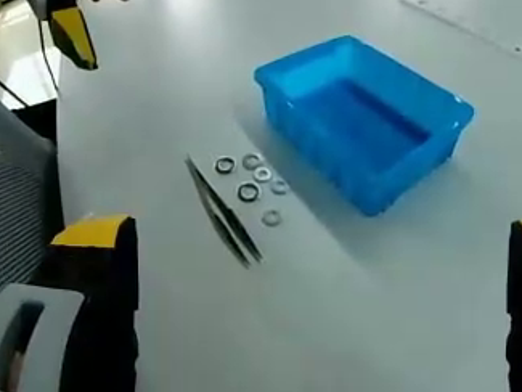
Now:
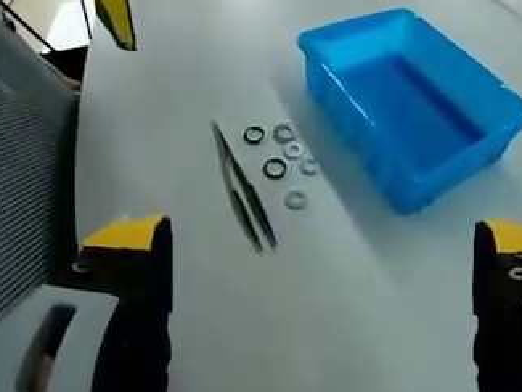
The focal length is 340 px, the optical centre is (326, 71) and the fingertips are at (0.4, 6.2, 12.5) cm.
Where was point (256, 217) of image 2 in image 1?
[238, 236]
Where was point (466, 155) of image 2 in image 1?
[417, 155]
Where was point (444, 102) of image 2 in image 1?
[392, 113]
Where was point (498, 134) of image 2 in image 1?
[444, 133]
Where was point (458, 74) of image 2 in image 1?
[403, 89]
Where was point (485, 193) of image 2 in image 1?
[440, 187]
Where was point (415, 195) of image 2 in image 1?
[377, 198]
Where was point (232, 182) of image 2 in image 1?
[211, 208]
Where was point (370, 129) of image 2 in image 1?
[329, 146]
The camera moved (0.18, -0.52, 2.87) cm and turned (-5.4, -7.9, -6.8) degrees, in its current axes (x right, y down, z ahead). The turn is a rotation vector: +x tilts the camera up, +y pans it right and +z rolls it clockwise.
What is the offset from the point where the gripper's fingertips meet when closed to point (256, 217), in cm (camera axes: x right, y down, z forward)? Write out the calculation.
Same point in image 1: (238, 236)
Lens distortion: too large to triangulate
Depth by eye ≈ 20.8 cm
Right of the camera ≈ -4.7 cm
Down from the camera ≈ 9.7 cm
Offset = (right, down, depth) - fingertips = (-4.7, 9.7, 20.8) - (0.4, 6.2, 12.5) = (-5.1, 3.5, 8.3) cm
Is that point where the fingertips would close? no
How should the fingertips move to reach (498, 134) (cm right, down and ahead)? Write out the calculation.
Same point in image 1: (444, 133)
Lens distortion: too large to triangulate
Depth by eye ≈ 20.0 cm
Right of the camera ≈ 11.3 cm
Down from the camera ≈ 4.1 cm
Offset = (right, down, depth) - fingertips = (11.3, 4.1, 20.0) - (0.4, 6.2, 12.5) = (10.9, -2.1, 7.5) cm
Is that point where the fingertips would close? no
